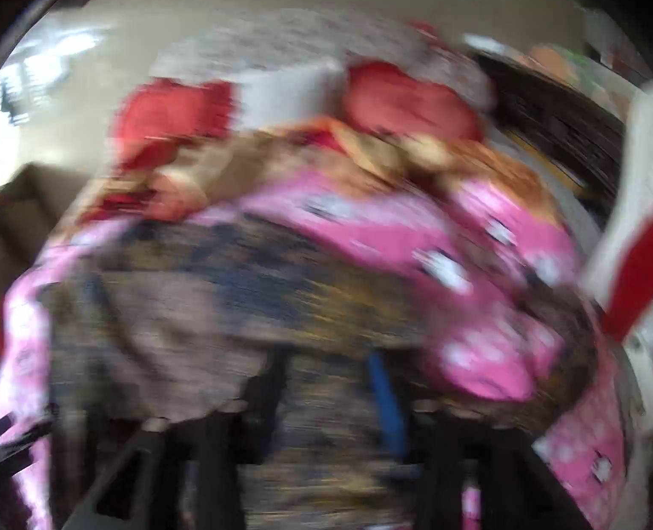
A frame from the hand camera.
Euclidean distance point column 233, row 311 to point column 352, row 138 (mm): 262
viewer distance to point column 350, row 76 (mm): 589
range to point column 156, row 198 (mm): 260
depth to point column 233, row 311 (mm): 168
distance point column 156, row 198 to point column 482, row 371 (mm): 386
